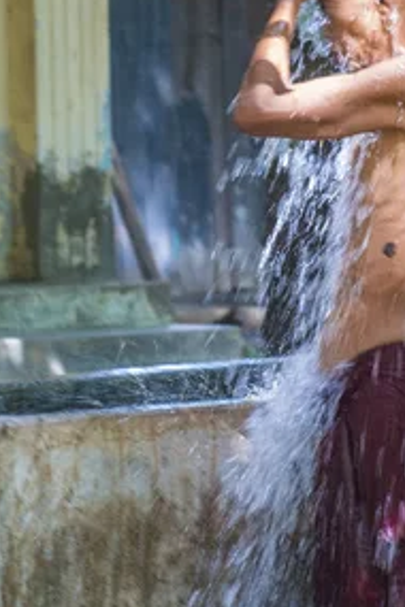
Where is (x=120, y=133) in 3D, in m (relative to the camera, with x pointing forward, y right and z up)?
(22.71, -0.44, 0.91)

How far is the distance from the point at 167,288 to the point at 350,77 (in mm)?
7768

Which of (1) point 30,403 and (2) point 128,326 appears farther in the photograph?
(2) point 128,326

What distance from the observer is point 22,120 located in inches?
600

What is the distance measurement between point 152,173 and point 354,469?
15.1 m

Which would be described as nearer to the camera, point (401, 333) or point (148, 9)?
point (401, 333)

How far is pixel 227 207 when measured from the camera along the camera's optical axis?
23.4 metres

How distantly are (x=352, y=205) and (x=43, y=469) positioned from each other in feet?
3.24

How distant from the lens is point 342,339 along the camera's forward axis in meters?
8.10

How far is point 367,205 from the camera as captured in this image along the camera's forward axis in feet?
26.7

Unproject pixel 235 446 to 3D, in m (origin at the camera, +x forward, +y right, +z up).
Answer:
(8.09, 0.06, -0.27)

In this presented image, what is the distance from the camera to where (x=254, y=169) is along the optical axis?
2319cm

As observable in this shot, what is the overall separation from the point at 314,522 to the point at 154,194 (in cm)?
1489

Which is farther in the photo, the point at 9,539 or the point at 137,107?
the point at 137,107

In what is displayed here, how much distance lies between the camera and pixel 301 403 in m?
8.19

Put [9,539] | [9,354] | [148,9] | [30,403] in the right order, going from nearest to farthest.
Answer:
[9,539], [30,403], [9,354], [148,9]

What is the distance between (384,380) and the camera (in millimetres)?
7910

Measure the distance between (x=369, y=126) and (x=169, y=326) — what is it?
291 inches

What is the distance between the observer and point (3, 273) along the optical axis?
15.3 m

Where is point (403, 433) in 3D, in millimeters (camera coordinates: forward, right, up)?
(7844, 374, -241)

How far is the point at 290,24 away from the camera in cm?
837

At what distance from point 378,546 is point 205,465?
444mm

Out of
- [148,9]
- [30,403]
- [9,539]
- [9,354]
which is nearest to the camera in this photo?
[9,539]
